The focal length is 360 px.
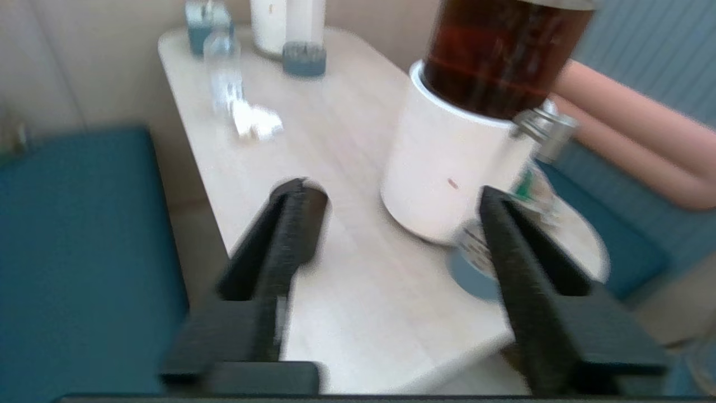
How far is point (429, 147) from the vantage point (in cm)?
53.9

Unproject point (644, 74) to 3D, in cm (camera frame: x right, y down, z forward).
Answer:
(87.8, -40.6, 110.5)

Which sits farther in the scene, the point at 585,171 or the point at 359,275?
the point at 585,171

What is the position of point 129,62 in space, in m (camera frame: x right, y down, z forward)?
(-0.706, -0.444, 1.106)

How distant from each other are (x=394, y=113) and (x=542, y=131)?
0.522m

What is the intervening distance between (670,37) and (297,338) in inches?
51.14

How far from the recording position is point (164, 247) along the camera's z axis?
903mm

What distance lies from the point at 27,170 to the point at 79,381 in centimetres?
69.9

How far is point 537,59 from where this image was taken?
43.3 centimetres

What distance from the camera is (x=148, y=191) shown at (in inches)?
40.39

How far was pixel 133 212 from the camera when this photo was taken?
0.966 meters

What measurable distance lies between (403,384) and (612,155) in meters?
1.180

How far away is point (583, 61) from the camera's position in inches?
48.97

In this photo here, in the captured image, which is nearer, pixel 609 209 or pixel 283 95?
pixel 283 95

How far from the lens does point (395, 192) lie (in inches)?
25.12

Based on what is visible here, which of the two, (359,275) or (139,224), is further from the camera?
(139,224)

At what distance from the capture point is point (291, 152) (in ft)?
2.515
